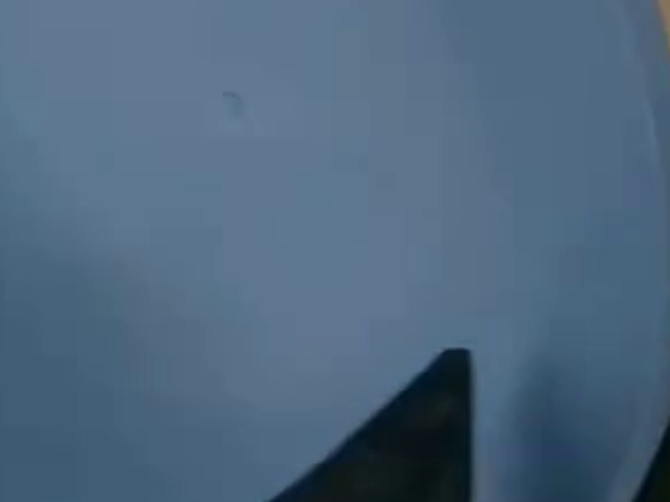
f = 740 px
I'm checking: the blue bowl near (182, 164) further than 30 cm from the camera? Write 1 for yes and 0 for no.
0
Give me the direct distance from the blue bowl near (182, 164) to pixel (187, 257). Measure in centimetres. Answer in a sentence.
The blue bowl near (182, 164) and pixel (187, 257) sit about 2.0 cm from each other.
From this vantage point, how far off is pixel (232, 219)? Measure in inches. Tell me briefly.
The distance between the lens and pixel (232, 219) is 6.5 in.
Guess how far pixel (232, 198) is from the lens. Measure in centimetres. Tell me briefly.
Pixel (232, 198) has a depth from the camera of 16.4 cm.
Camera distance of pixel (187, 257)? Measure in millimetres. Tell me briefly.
In camera coordinates, pixel (187, 257) has a depth of 170 mm.
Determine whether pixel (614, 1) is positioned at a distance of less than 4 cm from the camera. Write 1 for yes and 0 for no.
0
